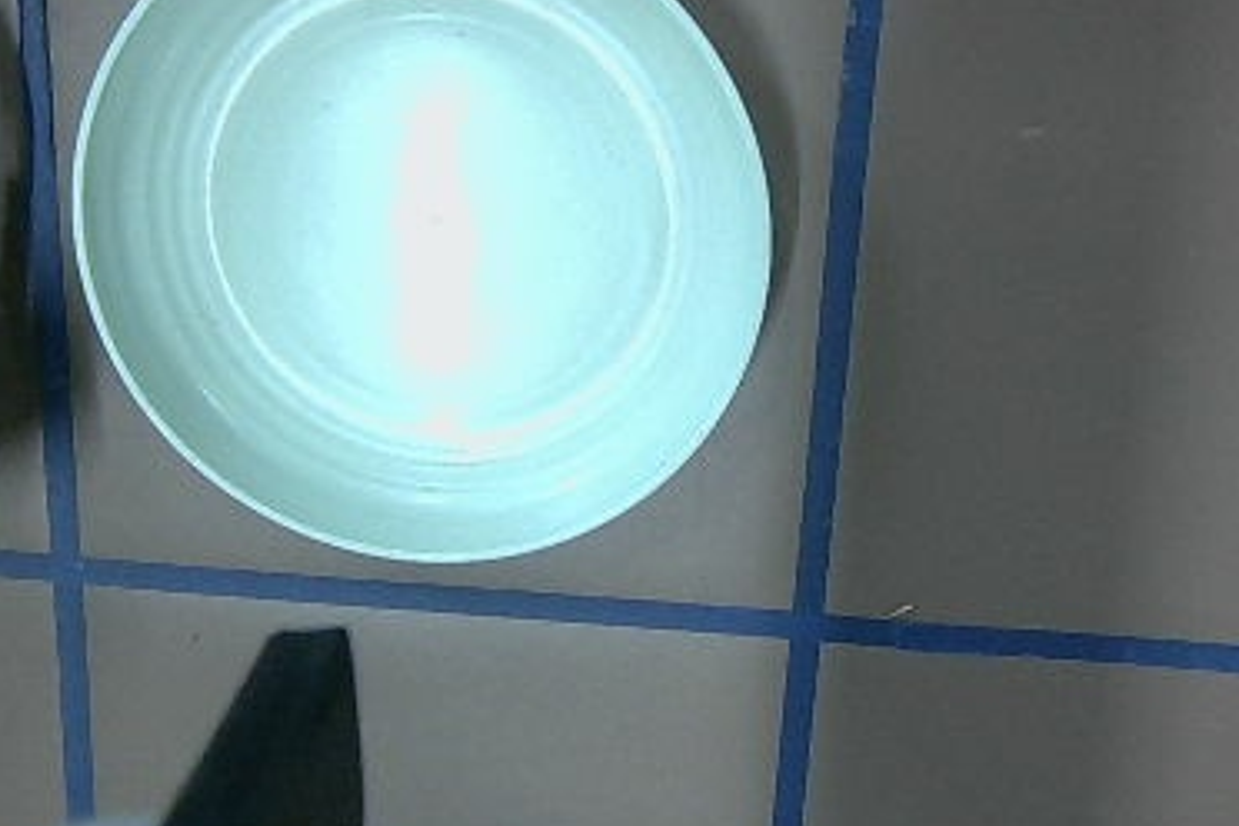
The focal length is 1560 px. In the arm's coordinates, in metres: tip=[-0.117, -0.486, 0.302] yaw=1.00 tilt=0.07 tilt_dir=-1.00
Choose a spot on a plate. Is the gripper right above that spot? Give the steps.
Plate: at (424, 218)
Going straight down, the gripper lands at: (800, 138)
Error right in the picture ≈ -0.109 m
Error up in the picture ≈ -0.020 m
Picture right, in the arm's axes = (cos(yaw), sin(yaw)) = (cos(1.00), sin(1.00)) = (0.540, 0.841)
Picture up, in the arm's axes = (-sin(yaw), cos(yaw)) = (-0.841, 0.540)
Move = error right · picture right + error up · picture up = -0.109 · (0.540, 0.841) + (-0.020) · (-0.841, 0.540) = (-0.042, -0.102) m
Target = tip + move = (-0.117, -0.486) + (-0.042, -0.102) = (-0.159, -0.588) m
Length of the move = √((-0.042)² + (-0.102)²) = 0.110 m
Lined up (within 0.02 m)? 0.110 ≥ 0.02, so no
